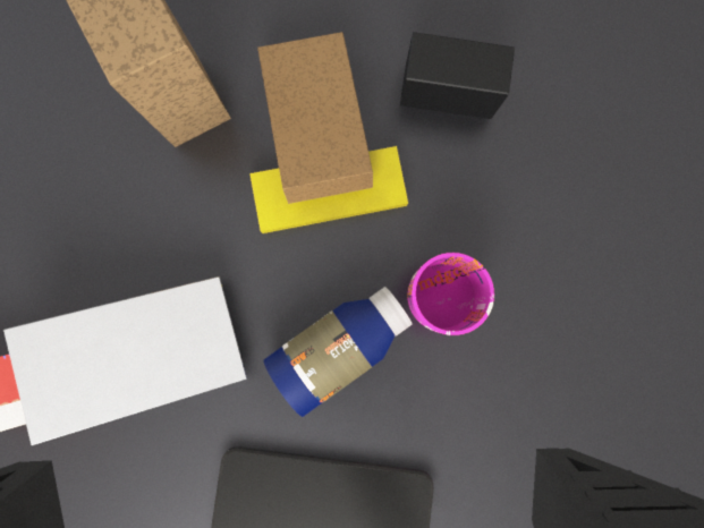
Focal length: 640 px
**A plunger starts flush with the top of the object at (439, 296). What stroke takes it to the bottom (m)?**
0.045

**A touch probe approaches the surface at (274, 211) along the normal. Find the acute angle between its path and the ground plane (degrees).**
90

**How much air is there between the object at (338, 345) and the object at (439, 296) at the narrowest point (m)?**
0.005

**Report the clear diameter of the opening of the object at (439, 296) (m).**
0.046

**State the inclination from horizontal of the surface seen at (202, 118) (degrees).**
90

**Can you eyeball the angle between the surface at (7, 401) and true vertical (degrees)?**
90

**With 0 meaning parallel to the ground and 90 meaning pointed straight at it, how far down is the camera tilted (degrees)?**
85

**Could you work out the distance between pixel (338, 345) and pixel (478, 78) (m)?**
0.187

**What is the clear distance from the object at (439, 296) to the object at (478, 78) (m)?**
0.103

